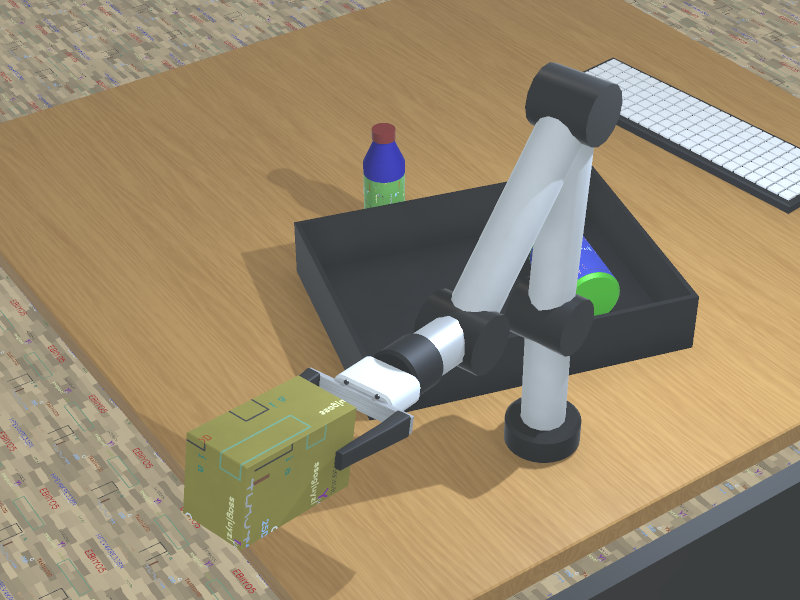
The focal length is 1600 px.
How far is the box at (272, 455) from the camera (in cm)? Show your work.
Actual size ≈ 16.4 cm
Edge pixels: (183, 510), (354, 406)
Apparent size = √((354 - 183)² + (510 - 406)²) = 200 px
Depth = focal length × actual size / apparent size = 1600 × 16.4 / 200 = 131.2 cm
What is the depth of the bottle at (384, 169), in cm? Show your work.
Actual size ≈ 10.4 cm
Edge pixels: (384, 123), (384, 204)
Apparent size = 204 - 123 = 81 px
Depth = focal length × actual size / apparent size = 1600 × 10.4 / 81 = 205.4 cm
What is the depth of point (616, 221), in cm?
200.8
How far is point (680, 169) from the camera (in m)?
2.194
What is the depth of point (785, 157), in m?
2.186
